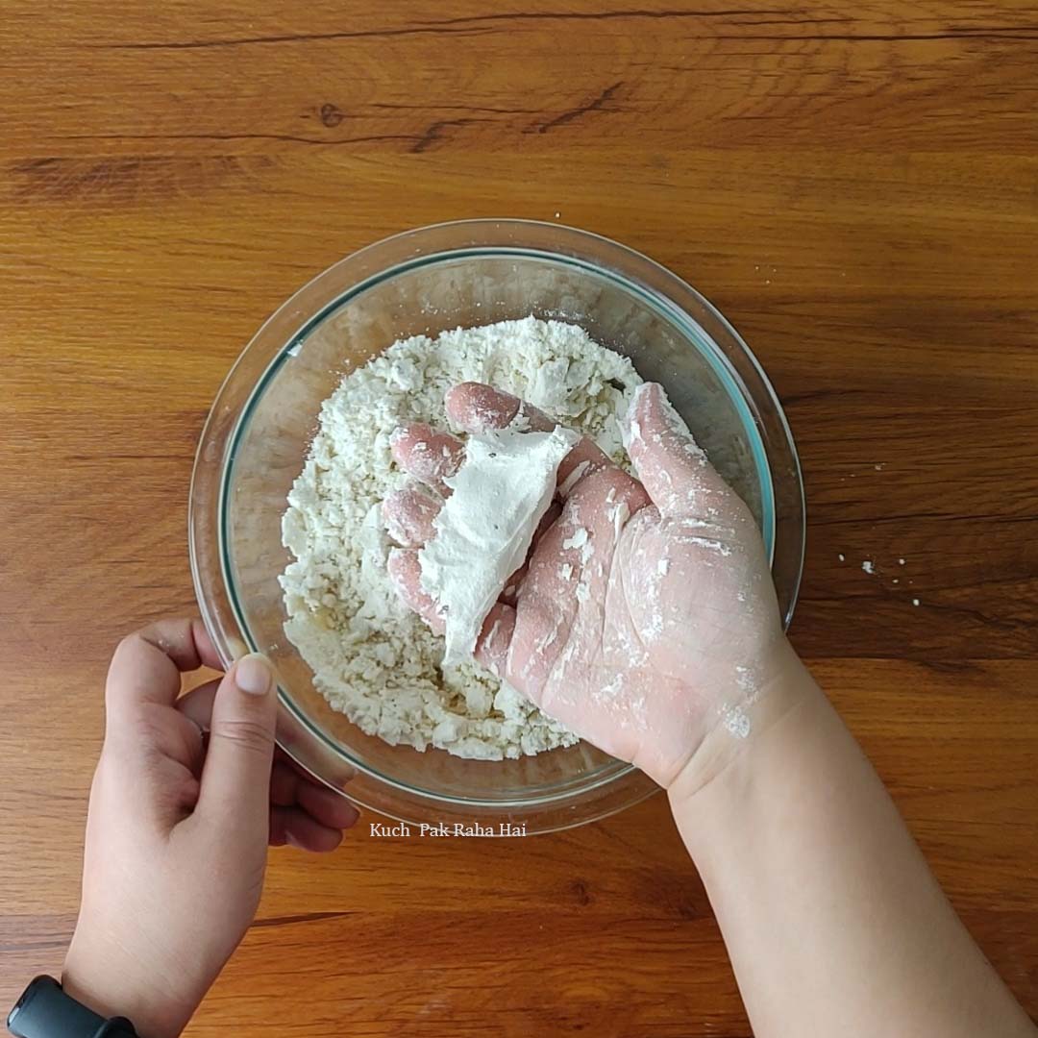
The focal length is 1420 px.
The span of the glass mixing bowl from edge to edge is 215mm.
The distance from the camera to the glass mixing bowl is 531mm.
